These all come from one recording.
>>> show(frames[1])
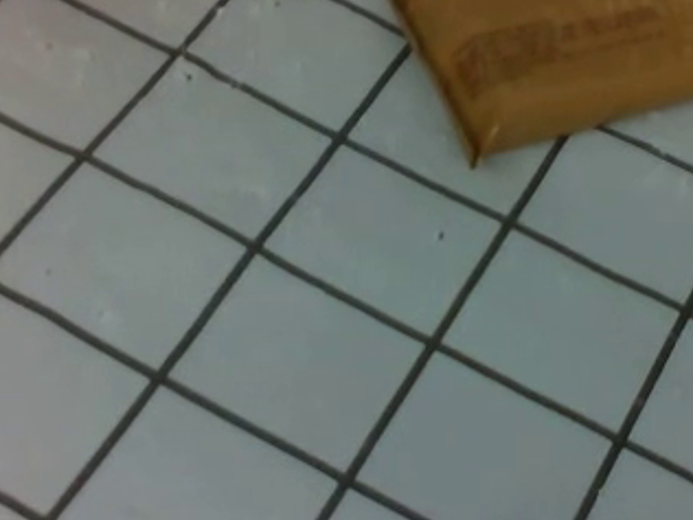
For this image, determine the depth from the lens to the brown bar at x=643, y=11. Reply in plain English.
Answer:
0.337 meters.
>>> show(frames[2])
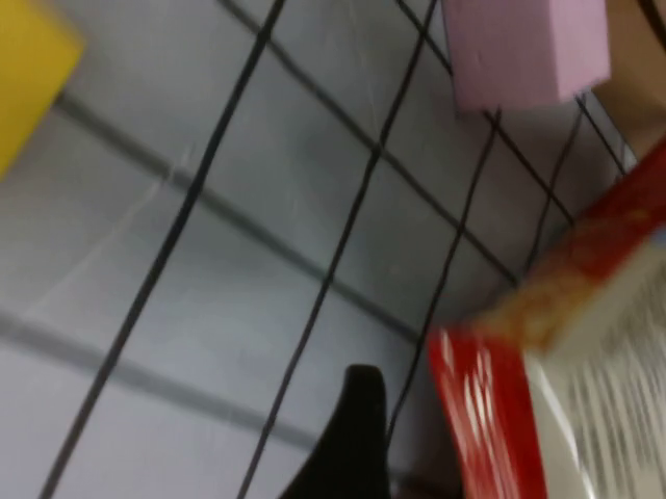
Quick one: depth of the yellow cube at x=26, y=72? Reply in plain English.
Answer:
0.088 meters or so.
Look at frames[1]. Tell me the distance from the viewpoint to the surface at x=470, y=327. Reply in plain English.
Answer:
0.301 meters.
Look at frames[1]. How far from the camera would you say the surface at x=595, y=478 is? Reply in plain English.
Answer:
The depth is 0.282 meters.
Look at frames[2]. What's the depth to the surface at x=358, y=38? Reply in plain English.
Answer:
It's 0.187 meters away.
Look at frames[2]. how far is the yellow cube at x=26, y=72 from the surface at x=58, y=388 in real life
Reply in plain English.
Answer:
Close to 0.068 meters.
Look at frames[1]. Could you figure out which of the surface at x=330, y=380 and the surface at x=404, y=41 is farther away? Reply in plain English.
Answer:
Probably the surface at x=404, y=41.
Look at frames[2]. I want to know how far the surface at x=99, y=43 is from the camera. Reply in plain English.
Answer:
Maybe 0.133 meters.
